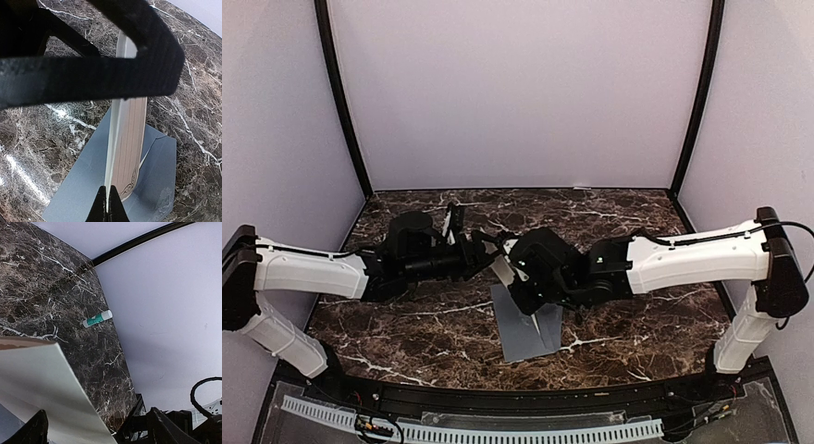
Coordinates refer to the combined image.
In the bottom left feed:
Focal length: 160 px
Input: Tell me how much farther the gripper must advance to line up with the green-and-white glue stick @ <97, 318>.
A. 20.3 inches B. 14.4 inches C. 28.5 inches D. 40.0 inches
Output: B.
